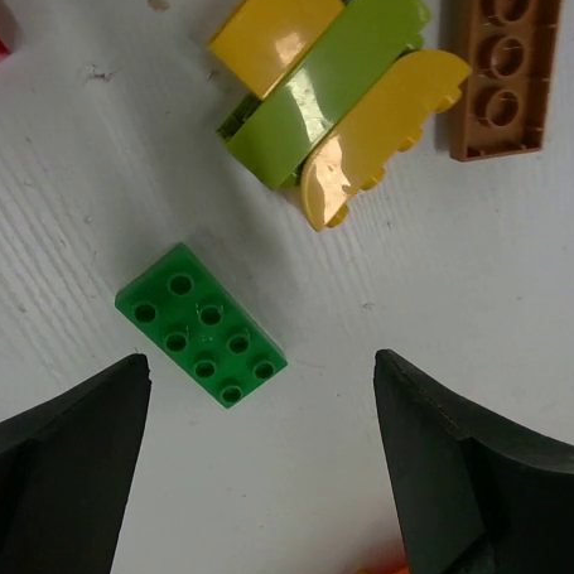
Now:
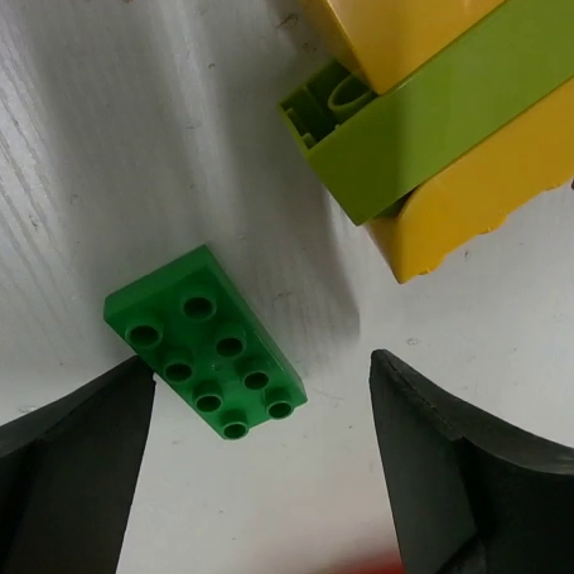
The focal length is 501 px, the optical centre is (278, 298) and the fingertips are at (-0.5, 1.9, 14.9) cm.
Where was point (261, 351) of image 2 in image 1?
[238, 320]
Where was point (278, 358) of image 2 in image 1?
[253, 326]
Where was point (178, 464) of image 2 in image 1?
[196, 444]
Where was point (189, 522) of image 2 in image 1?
[217, 508]
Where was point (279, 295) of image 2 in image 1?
[244, 274]
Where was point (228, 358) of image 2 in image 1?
[212, 327]
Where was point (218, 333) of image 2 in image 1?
[201, 306]
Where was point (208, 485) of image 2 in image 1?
[226, 463]
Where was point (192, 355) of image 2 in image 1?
[184, 327]
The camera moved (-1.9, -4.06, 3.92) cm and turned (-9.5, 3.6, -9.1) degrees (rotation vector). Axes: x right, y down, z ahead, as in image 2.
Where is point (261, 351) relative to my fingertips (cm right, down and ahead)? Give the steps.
Match in image 1: (238, 320)
Lens distortion: small
With the camera's turn undone = (238, 320) rotated by (9.5, -3.6, 9.1) degrees = (209, 228)
Disparity in y = 228 - 351 = -123 px
Pixels from centre = 228 - 298 = -70 px
Depth = (focal length · move down - pixels from centre · move ahead) / disparity = (501 · (-4.06) - (-70) · 3.92) / (-123) = (-2034.06 - (-274.4)) / (-123) = -1759.66 / (-123) = 14.3 cm
Right of the camera = (x - centre x) · depth / focal length = (261 - 278) · 14.3 / 501 = -0.5 cm
Down from the camera = (y - centre y) · depth / focal length = (351 - 298) · 14.3 / 501 = 1.5 cm
From the fingertips = (right, down, depth) - fingertips = (-0.5, 1.5, 14.3) - (-0.5, 1.9, 14.9) = (0.0, -0.4, -0.6) cm
Between the fingers? yes
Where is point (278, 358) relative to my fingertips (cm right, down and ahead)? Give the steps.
Match in image 1: (253, 326)
Lens distortion: small
With the camera's turn undone = (253, 326) rotated by (9.5, -3.6, 9.1) degrees = (224, 236)
Disparity in y = 236 - 358 = -122 px
Pixels from centre = 236 - 298 = -62 px
Depth = (focal length · move down - pixels from centre · move ahead) / disparity = (501 · (-4.06) - (-62) · 3.92) / (-122) = (-2034.06 - (-243.04)) / (-122) = -1791.02 / (-122) = 14.7 cm
Right of the camera = (x - centre x) · depth / focal length = (278 - 278) · 14.7 / 501 = 0.0 cm
Down from the camera = (y - centre y) · depth / focal length = (358 - 298) · 14.7 / 501 = 1.8 cm
From the fingertips = (right, down, depth) - fingertips = (0.0, 1.8, 14.7) - (-0.5, 1.9, 14.9) = (0.5, -0.1, -0.2) cm
Between the fingers? yes
